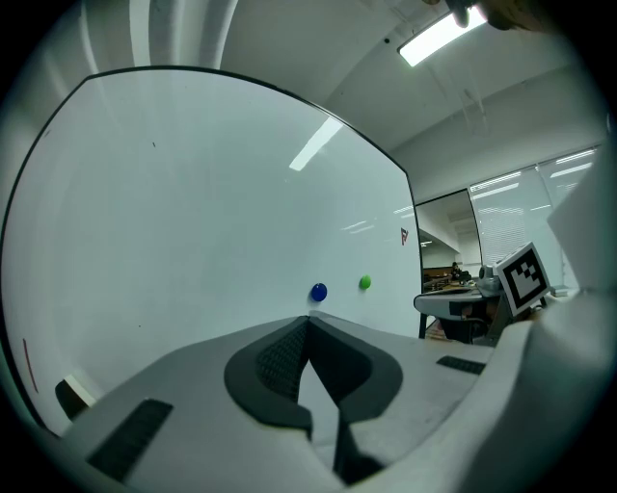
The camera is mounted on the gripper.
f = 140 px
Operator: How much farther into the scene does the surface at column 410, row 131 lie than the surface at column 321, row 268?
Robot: 1.495 m
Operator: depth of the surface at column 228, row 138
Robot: 0.185 m
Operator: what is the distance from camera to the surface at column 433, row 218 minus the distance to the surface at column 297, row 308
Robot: 2.220 m
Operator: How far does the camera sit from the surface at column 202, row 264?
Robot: 0.154 m
